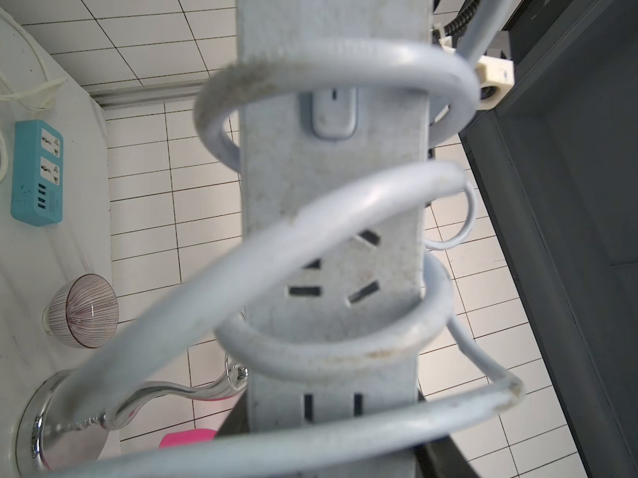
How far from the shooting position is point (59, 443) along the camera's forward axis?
15.48 inches

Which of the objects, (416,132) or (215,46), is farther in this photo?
(215,46)

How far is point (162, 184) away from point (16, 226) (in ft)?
0.937

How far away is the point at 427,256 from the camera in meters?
0.076

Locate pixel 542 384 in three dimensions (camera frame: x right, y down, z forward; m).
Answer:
(0.508, 0.309, 0.585)

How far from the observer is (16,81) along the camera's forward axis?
1.515 feet

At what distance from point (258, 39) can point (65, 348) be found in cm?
59.5

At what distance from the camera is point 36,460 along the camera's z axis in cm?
36.4

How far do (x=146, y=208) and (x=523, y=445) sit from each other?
0.976 metres

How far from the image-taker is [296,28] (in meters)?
0.061

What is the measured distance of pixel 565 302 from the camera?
6.088 feet

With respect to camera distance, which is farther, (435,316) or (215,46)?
(215,46)

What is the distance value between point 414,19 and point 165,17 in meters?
0.713

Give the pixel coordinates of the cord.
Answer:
[249, 265]

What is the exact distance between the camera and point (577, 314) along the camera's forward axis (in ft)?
6.049

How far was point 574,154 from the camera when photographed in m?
2.024

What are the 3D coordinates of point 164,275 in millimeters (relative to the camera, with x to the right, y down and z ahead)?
(-347, 76, 621)

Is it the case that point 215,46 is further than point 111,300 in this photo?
Yes
